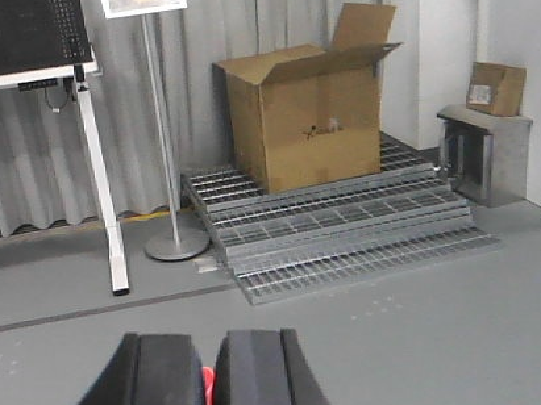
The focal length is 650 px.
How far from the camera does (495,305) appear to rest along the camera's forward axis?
2.098 m

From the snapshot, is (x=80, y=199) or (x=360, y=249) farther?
(x=80, y=199)

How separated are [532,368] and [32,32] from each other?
173.9cm

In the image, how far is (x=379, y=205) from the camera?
254.1 centimetres

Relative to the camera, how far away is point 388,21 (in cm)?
246.4

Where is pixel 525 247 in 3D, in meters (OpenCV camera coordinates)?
(0.905, 0.163, 2.430)

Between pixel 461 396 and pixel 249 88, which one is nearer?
pixel 461 396

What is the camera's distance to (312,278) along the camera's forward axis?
2.289m

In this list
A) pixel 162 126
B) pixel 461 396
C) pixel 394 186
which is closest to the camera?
pixel 461 396

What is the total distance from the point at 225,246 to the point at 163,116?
66.2 cm

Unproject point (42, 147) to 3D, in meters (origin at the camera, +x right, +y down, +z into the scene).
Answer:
(-0.974, -0.235, 2.714)

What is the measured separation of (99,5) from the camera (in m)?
2.598

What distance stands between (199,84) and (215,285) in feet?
3.411

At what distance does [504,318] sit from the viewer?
2.024 metres

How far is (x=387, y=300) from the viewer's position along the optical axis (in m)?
2.159

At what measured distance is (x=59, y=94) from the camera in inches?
99.95

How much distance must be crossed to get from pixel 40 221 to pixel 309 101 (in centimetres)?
129.8

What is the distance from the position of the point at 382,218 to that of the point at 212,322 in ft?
2.543

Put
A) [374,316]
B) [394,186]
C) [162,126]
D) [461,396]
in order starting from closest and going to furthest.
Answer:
[461,396], [374,316], [162,126], [394,186]

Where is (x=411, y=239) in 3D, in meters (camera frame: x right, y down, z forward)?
(0.522, 0.141, 2.488)

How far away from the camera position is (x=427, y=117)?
3.132 meters

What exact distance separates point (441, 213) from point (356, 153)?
39.2 cm

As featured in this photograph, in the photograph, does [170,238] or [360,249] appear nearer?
[360,249]
